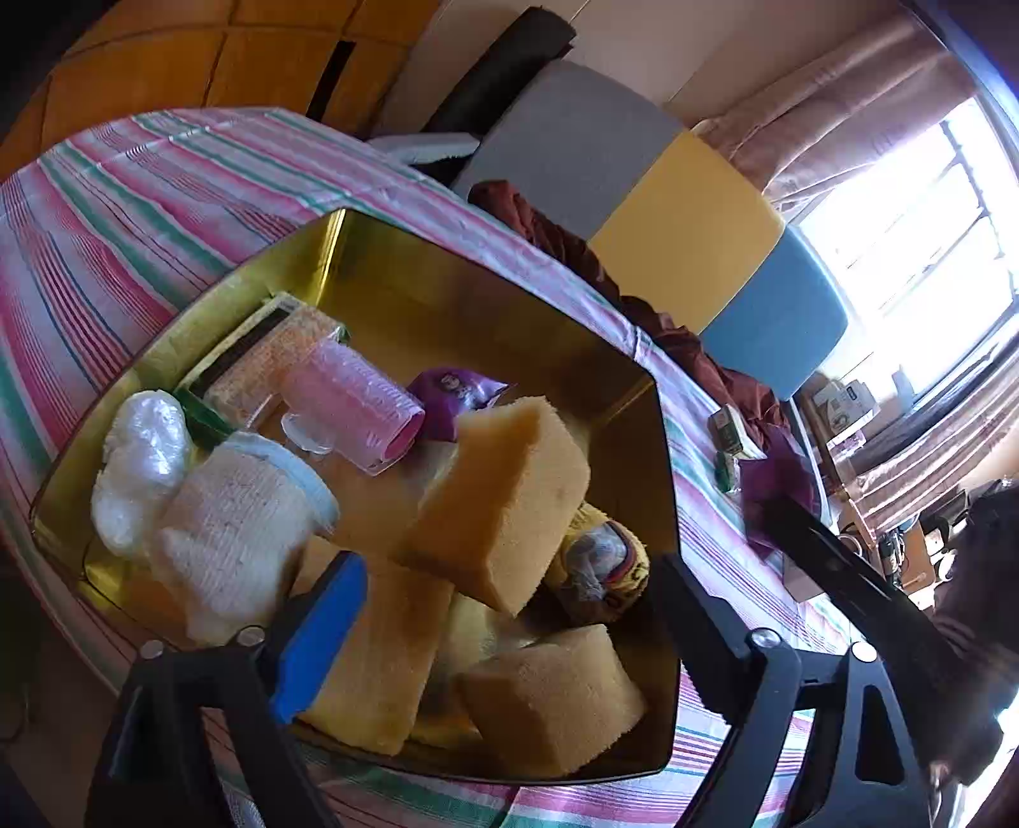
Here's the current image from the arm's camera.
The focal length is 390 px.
Input: With y measured upward from the image's bottom edge, is the y of the purple pouch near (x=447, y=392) less than the y of the yellow sponge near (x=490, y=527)?
Output: No.
Input: If this picture were rotated 90 degrees clockwise, which of the yellow sponge or the purple pouch would be further left?
Output: The yellow sponge.
